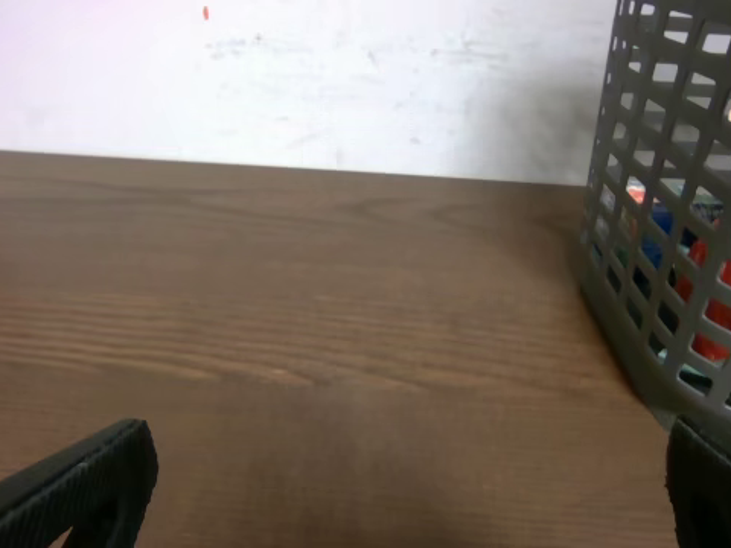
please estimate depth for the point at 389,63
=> 54.4 cm
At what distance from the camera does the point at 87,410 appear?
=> 29.8 cm
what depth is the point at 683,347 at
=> 25.9 cm
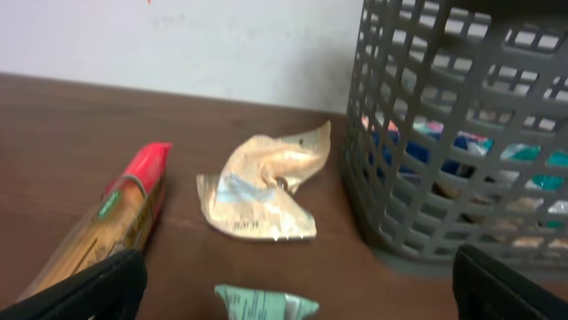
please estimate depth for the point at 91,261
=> 20.2 cm
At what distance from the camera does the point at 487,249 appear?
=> 26.7 cm
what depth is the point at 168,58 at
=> 57.3 cm
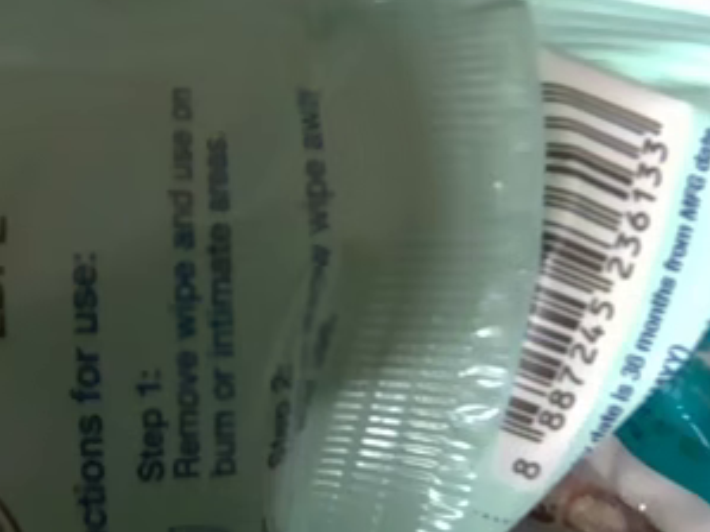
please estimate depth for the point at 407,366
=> 7.7 cm
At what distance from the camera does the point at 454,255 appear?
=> 7.7 cm
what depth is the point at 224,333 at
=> 6.7 cm
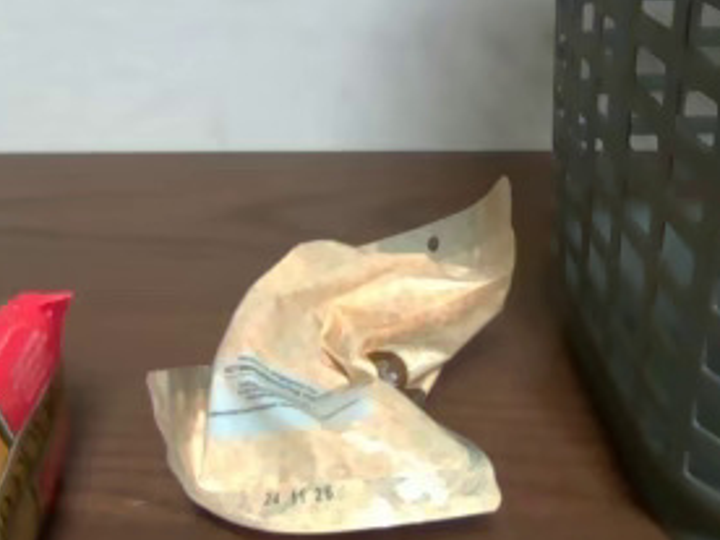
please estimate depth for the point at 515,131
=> 62.6 cm
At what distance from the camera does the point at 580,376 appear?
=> 40.2 cm
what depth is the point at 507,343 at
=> 42.4 cm
